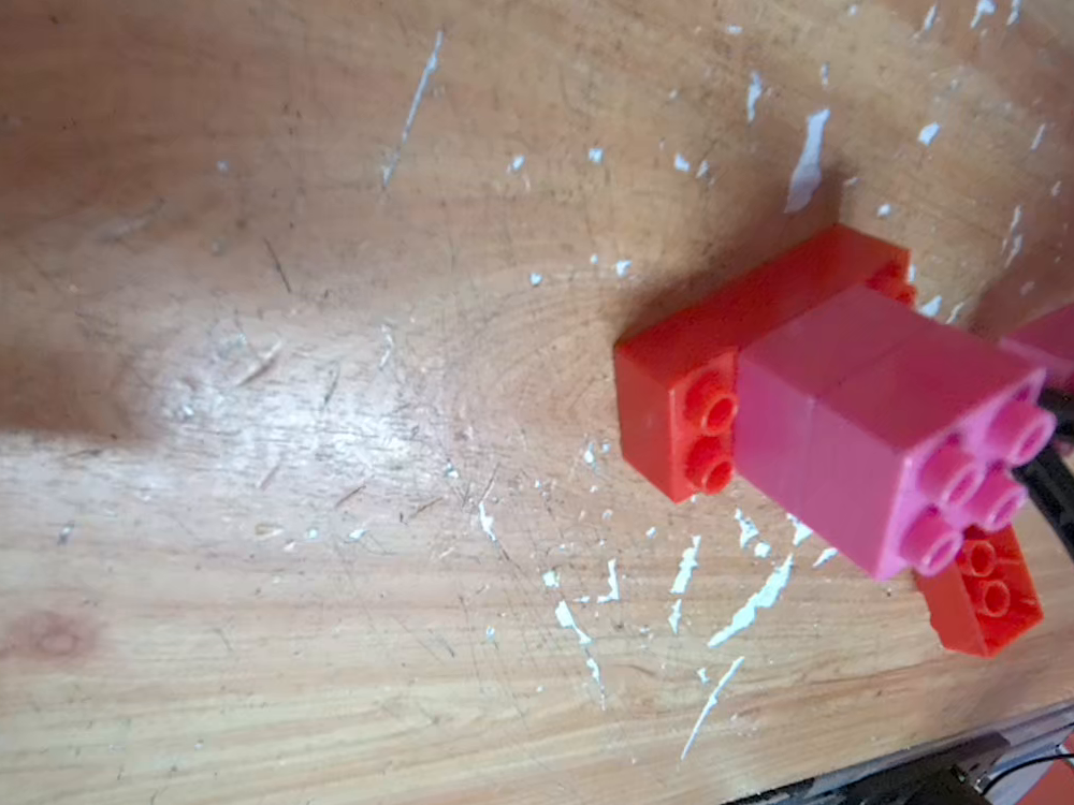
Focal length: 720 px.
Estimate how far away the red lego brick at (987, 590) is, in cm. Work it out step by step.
True size ≈ 3.9 cm
Opposite edges: (929, 614), (1028, 575)
Apparent size = √((1028 − 929)² + (614 − 575)²) = 106 px
Depth = focal length × true size / apparent size = 720 × 3.9 / 106 = 26.5 cm
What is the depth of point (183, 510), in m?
0.13
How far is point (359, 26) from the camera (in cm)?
10.0
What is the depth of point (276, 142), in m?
0.10
